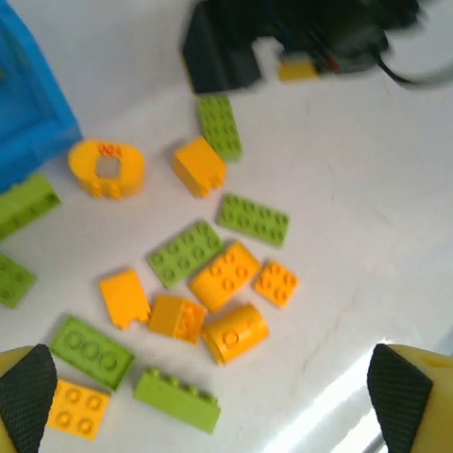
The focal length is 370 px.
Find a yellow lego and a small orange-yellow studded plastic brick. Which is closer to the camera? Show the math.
Yellow lego: pixel (219, 282), depth ≈ 31.3 cm
Small orange-yellow studded plastic brick: pixel (76, 412), depth ≈ 26.9 cm
Compare the depths: 26.9 < 31.3
Closer: small orange-yellow studded plastic brick
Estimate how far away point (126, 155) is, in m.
0.32
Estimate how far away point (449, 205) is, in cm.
39.3
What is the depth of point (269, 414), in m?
0.30
